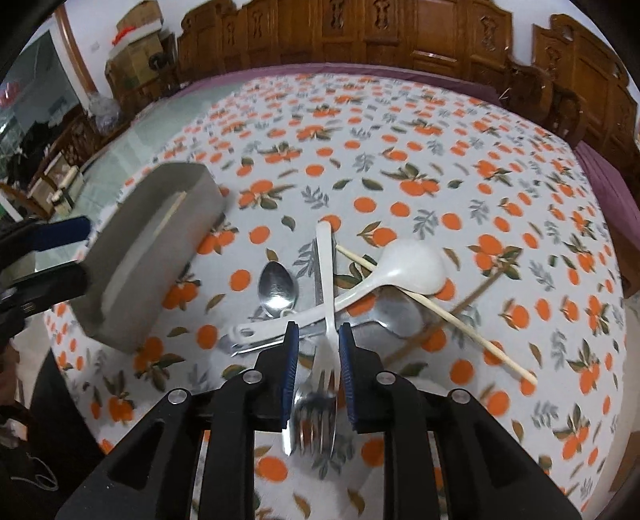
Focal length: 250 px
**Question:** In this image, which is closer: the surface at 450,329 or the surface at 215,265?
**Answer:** surface at 450,329

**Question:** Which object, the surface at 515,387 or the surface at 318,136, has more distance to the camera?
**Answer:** surface at 318,136

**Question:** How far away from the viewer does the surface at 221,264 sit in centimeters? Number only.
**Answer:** 21.9

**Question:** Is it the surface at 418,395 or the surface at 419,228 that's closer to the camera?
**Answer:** surface at 418,395

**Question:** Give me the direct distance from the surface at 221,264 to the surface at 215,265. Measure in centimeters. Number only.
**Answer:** 0.8

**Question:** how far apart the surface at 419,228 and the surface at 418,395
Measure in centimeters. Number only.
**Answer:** 17.2

